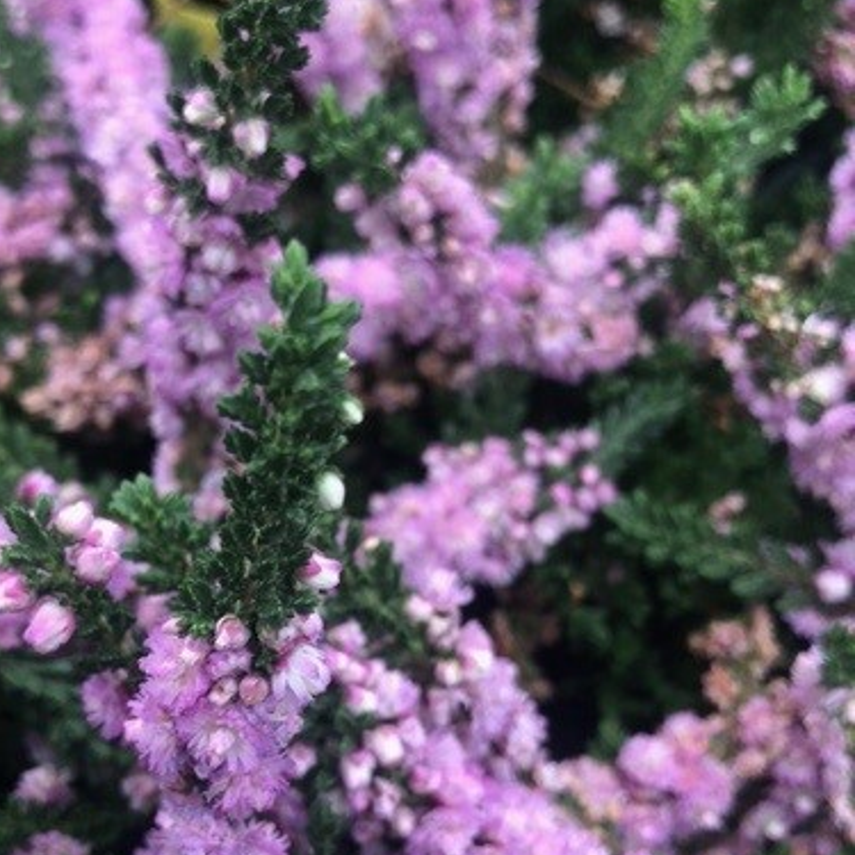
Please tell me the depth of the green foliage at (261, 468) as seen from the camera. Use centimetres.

About 16.8 cm.

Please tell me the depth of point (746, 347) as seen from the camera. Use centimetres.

About 23.0 cm.

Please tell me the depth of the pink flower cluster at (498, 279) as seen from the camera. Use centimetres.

About 23.5 cm.

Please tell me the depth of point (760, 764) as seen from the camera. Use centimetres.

About 22.6 cm.

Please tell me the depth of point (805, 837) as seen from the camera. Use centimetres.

About 22.4 cm.

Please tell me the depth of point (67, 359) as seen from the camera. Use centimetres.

About 25.9 cm.

